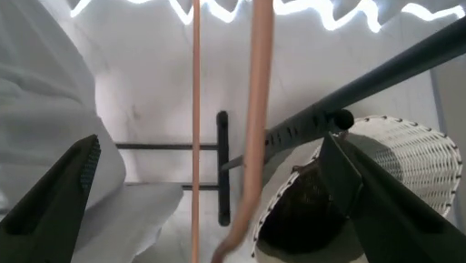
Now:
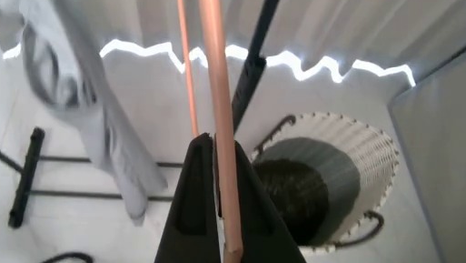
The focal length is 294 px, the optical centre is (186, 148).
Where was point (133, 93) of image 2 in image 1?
[128, 55]
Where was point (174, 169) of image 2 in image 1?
[184, 151]
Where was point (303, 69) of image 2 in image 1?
[336, 17]
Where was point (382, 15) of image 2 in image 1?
out of view
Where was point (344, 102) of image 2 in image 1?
[380, 58]
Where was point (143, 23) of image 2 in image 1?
out of view
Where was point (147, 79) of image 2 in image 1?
[145, 36]
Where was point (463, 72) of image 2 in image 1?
out of view
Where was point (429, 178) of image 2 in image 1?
out of view
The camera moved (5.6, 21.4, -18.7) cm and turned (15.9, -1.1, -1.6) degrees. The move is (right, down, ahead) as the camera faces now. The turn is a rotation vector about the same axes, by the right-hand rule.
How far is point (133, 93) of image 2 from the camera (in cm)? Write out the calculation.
Same point in image 1: (128, 55)
Lens distortion: small
Corrected for the turn = (128, 55) rotated by (-15.9, 1.1, 1.6) degrees = (138, 138)
Shift in y = 138 − 93 = 45 px
Pixels from centre = 138 − 148 = -10 px
Depth = (focal length × move down − pixels from centre × move ahead) ÷ shift = (294 × 21.4 − (-10) × (-18.7)) ÷ 45 = (6291.6 − 187) ÷ 45 = 6104.6 ÷ 45 = 135.7 cm
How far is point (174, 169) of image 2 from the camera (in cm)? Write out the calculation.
Same point in image 1: (184, 151)
Lens distortion: small
Corrected for the turn = (184, 151) rotated by (-15.9, 1.1, 1.6) degrees = (188, 235)
Shift in y = 235 − 169 = 66 px
Pixels from centre = 235 − 148 = 87 px
Depth = (focal length × move down − pixels from centre × move ahead) ÷ shift = (294 × 21.4 − 87 × (-18.7)) ÷ 66 = (6291.6 − (-1626.9)) ÷ 66 = 7918.5 ÷ 66 = 120.0 cm
